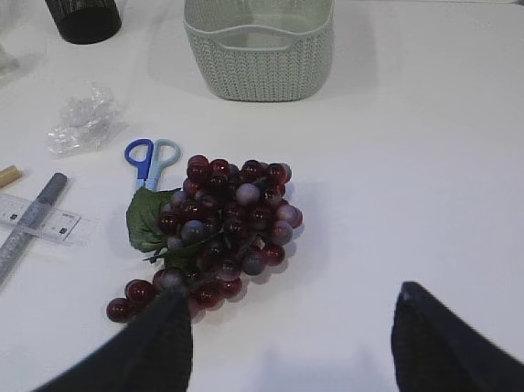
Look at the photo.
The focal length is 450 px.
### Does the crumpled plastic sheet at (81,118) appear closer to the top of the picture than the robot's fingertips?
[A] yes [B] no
[A] yes

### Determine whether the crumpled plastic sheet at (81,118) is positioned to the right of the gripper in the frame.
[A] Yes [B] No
[B] No

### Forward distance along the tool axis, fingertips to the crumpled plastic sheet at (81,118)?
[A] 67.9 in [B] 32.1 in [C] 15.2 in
[C] 15.2 in

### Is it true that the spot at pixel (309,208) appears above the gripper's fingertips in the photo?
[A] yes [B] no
[A] yes

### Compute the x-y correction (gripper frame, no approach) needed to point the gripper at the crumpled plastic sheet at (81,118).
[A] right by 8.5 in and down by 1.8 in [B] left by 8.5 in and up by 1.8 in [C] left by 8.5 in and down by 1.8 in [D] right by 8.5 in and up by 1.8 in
[C] left by 8.5 in and down by 1.8 in

